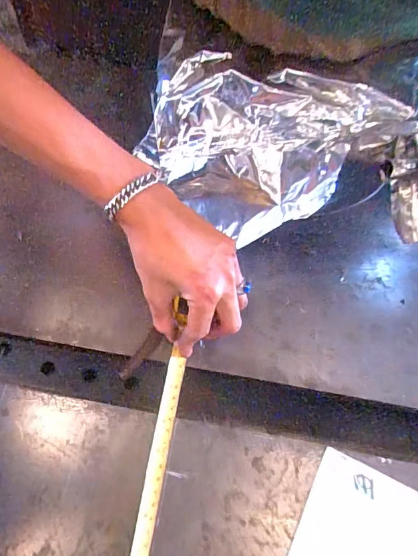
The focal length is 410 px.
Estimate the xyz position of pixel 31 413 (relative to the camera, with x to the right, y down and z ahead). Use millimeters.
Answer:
(-159, 122, 351)

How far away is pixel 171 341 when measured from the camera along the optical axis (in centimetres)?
38.6

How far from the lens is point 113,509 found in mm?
324

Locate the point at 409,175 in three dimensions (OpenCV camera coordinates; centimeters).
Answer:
(16.7, -8.5, 35.8)

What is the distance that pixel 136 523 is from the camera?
12.55 inches

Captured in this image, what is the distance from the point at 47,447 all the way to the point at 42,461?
0.01 metres

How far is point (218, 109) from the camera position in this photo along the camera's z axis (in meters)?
0.35

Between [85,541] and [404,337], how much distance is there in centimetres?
34.4

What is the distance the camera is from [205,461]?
1.137 ft

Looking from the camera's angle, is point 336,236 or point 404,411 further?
point 336,236

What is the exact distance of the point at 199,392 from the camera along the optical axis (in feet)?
1.23

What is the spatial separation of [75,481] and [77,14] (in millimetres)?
434

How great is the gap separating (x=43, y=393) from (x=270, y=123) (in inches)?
12.03

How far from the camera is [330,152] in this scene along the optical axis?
1.091ft

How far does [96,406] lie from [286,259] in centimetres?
24.2

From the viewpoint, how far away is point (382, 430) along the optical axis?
0.37 metres

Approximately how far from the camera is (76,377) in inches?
14.64

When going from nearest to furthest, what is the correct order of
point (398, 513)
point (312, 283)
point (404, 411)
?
point (398, 513)
point (404, 411)
point (312, 283)

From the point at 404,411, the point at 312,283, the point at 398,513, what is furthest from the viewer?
the point at 312,283

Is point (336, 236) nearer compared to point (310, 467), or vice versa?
point (310, 467)

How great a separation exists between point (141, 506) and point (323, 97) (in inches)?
13.97

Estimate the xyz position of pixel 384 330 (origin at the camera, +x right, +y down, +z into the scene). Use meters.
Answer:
(0.174, 0.053, 0.417)
